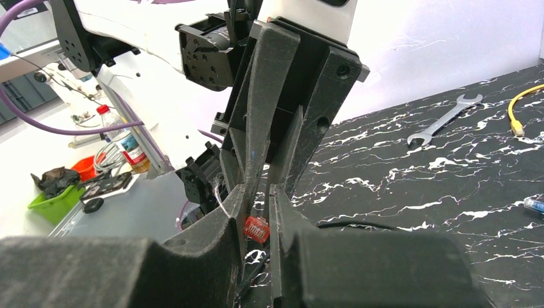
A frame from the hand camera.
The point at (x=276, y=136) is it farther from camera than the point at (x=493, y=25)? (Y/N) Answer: N
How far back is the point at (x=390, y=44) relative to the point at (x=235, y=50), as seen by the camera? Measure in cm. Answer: 42 cm farther.
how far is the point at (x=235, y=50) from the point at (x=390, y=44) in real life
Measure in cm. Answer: Best guess: 55 cm.
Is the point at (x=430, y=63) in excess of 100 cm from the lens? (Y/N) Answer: N
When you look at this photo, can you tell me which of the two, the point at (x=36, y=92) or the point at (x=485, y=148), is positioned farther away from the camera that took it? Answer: The point at (x=36, y=92).
